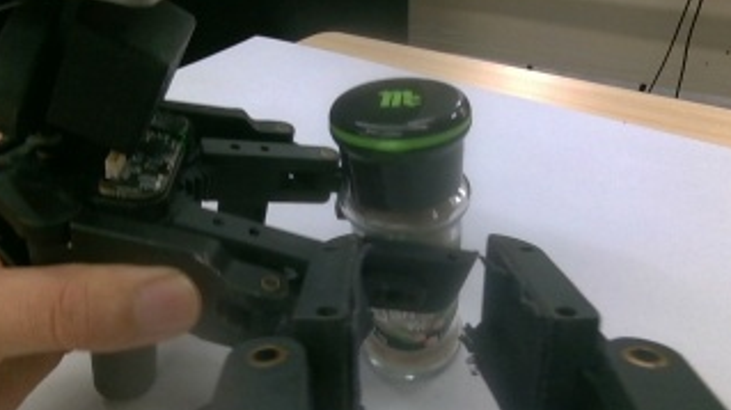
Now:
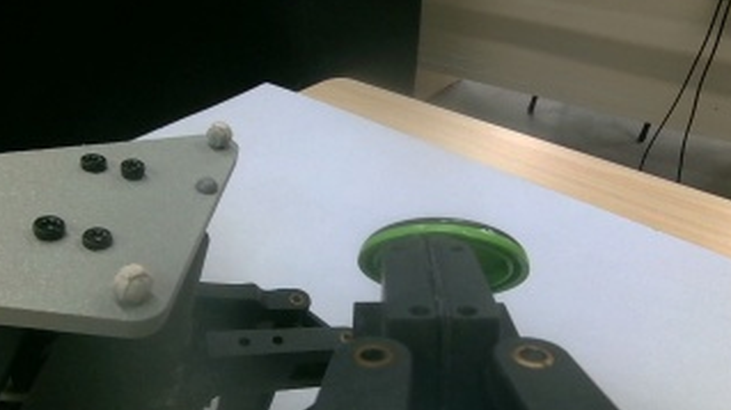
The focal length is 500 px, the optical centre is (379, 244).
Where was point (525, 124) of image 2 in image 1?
hidden
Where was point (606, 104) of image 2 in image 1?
[598, 67]
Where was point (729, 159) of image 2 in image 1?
hidden
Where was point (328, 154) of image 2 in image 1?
[324, 86]
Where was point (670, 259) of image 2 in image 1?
[646, 143]
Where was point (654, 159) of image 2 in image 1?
hidden
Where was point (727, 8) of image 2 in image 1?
out of view
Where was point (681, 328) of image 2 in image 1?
[656, 192]
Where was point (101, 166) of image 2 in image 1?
out of view
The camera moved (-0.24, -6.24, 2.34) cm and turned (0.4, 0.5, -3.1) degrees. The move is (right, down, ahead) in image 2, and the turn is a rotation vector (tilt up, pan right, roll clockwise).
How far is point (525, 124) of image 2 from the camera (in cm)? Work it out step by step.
Match in image 1: hidden, so can't triangulate
Depth ≈ 161.8 cm
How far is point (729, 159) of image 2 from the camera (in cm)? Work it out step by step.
Match in image 1: hidden, so can't triangulate
Depth ≈ 136.1 cm
